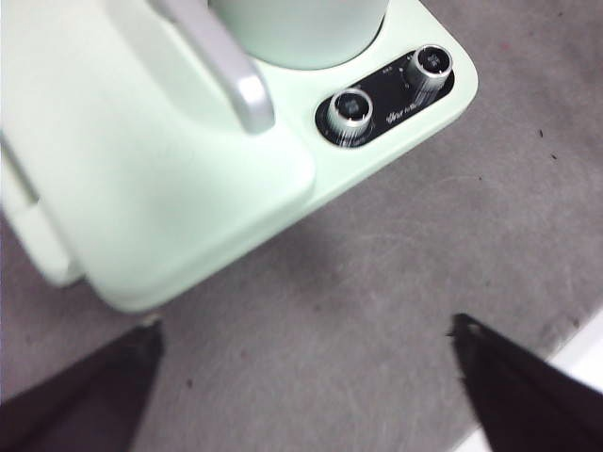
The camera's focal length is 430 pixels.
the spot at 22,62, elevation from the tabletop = 9.2 cm
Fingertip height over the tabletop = 21.8 cm
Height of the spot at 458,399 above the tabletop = 0.0 cm
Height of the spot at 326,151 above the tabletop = 5.8 cm
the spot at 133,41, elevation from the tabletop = 9.2 cm
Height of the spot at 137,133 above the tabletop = 9.1 cm
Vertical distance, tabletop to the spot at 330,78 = 5.9 cm
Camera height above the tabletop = 34.3 cm
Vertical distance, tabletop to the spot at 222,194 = 9.0 cm
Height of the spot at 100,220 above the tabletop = 8.9 cm
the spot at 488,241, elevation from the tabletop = 0.0 cm
